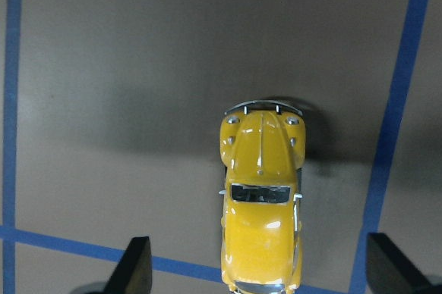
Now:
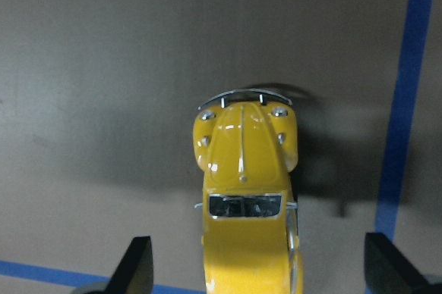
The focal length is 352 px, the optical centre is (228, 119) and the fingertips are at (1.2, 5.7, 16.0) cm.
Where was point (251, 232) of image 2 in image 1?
[265, 215]
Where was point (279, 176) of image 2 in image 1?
[289, 172]
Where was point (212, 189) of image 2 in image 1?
[233, 179]
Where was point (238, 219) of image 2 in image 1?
[254, 204]
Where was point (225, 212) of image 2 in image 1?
[244, 198]
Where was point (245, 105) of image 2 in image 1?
[264, 113]
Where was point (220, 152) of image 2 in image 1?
[242, 150]
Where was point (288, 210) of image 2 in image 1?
[295, 199]
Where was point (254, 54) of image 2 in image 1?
[274, 73]
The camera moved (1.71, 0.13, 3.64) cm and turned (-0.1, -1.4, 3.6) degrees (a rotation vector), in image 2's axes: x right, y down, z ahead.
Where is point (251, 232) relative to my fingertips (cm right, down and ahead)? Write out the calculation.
In image 1: (265, 215)
Lens distortion: small
With the camera's turn undone = (265, 215) rotated by (0.1, 1.4, -3.6) degrees = (280, 212)
Disparity in x = 280 - 251 = 29 px
Pixels from centre = 280 - 228 = 52 px
Depth = (focal length * move right - pixels from centre * move ahead) / disparity = (352 * 1.71 - 52 * 3.64) / 29 = (601.92 - 189.28) / 29 = 412.64 / 29 = 14.2 cm
Right of the camera = (x - centre x) * depth / focal length = (251 - 228) * 14.2 / 352 = 0.9 cm
Down from the camera = (y - centre y) * depth / focal length = (232 - 119) * 14.2 / 352 = 4.6 cm
From the fingertips = (right, down, depth) - fingertips = (0.9, 4.6, 14.2) - (1.2, 5.7, 16.0) = (-0.3, -1.1, -1.8) cm
Is that point where the fingertips would close? maybe
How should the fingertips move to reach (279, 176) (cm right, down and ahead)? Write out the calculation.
In image 1: (289, 172)
Lens distortion: small
With the camera's turn undone = (289, 172) rotated by (0.1, 1.4, -3.6) degrees = (301, 167)
Disparity in x = 301 - 279 = 22 px
Pixels from centre = 301 - 228 = 73 px
Depth = (focal length * move right - pixels from centre * move ahead) / disparity = (352 * 1.71 - 73 * 3.64) / 22 = (601.92 - 265.72) / 22 = 336.2 / 22 = 15.3 cm
Right of the camera = (x - centre x) * depth / focal length = (279 - 228) * 15.3 / 352 = 2.2 cm
Down from the camera = (y - centre y) * depth / focal length = (176 - 119) * 15.3 / 352 = 2.5 cm
From the fingertips = (right, down, depth) - fingertips = (2.2, 2.5, 15.3) - (1.2, 5.7, 16.0) = (1.0, -3.2, -0.7) cm
Is that point where the fingertips would close? no
